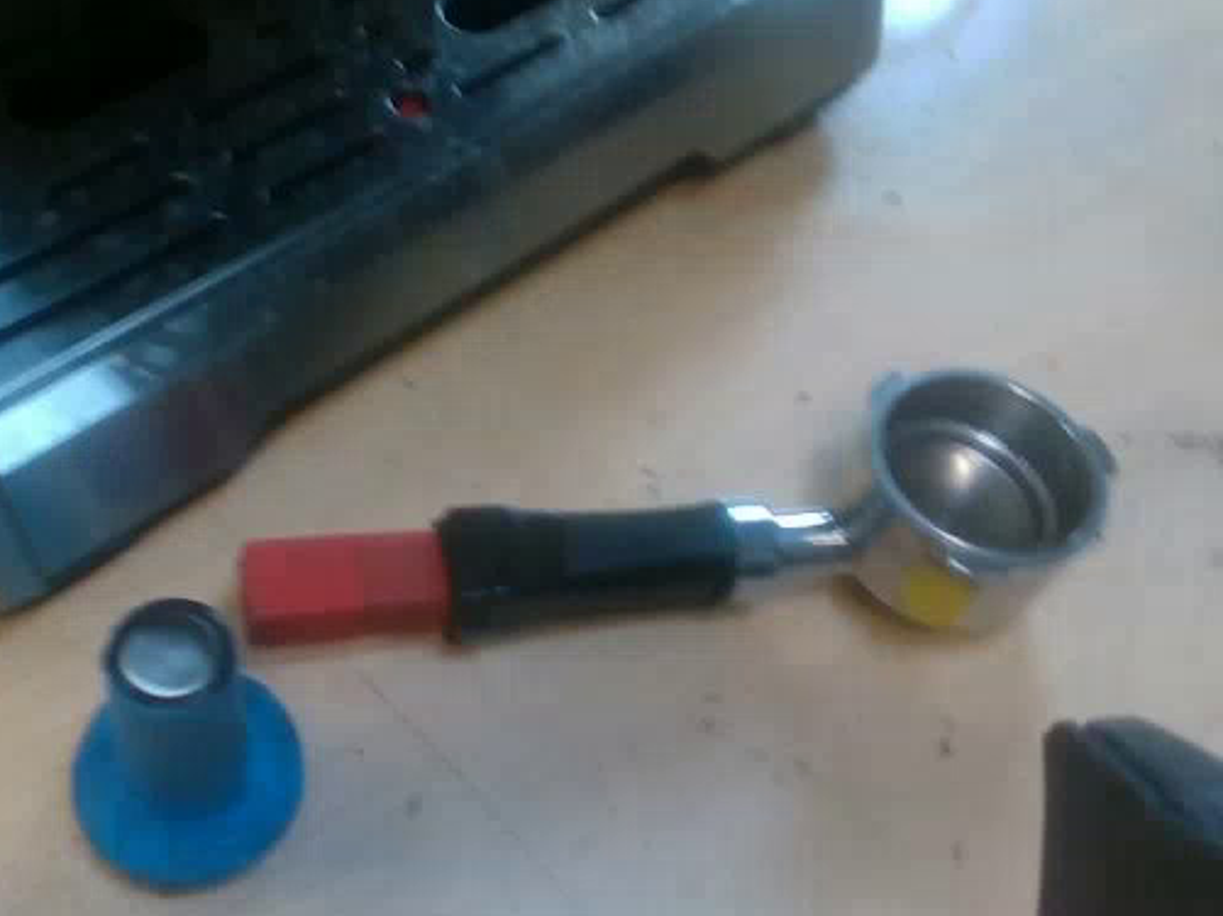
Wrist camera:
The blue tamper lies at roughly 11.4 in from the camera.
Side to side, the width of the blue tamper is about 1.9 in.
